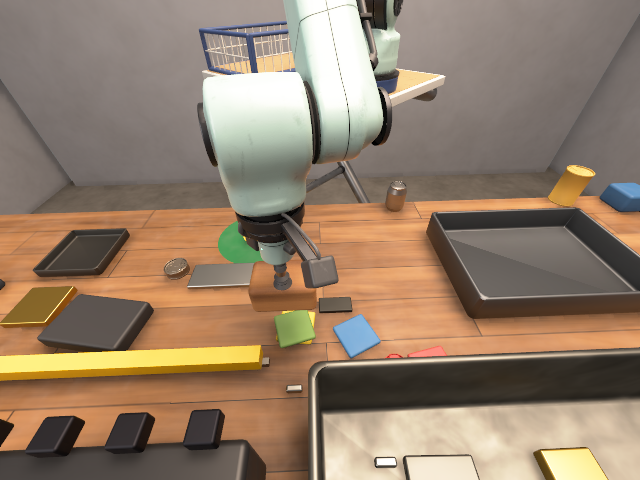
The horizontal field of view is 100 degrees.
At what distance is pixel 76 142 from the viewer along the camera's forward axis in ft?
6.68

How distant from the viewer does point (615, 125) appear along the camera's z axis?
1883 mm

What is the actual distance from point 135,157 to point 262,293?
7.740 ft

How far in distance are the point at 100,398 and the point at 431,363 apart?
0.45 m

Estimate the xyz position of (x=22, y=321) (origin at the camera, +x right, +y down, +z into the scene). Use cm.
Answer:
(-51.1, 14.0, 46.6)

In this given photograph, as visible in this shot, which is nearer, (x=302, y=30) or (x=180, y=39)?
(x=302, y=30)

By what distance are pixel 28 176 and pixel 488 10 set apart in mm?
3289

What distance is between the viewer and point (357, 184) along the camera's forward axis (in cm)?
131.5

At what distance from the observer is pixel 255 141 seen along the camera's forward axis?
19.2cm

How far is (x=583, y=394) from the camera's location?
1.186 ft

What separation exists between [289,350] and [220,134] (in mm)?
356

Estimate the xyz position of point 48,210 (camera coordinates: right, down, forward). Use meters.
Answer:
(-2.024, -0.220, 2.021)

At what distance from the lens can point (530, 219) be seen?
628 millimetres

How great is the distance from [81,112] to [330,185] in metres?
1.84

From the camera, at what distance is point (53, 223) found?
2.276ft

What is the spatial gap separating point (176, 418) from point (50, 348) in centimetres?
26.7

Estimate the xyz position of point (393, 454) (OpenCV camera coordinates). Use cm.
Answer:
(8.9, 26.0, 32.9)

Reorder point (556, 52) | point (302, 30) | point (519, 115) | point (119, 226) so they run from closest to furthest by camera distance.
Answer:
1. point (302, 30)
2. point (119, 226)
3. point (556, 52)
4. point (519, 115)

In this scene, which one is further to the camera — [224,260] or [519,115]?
[519,115]

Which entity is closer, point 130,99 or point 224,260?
point 224,260

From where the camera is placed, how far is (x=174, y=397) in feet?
1.27

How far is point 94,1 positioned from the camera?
1.52 m

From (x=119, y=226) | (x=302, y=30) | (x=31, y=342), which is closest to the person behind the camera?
(x=302, y=30)
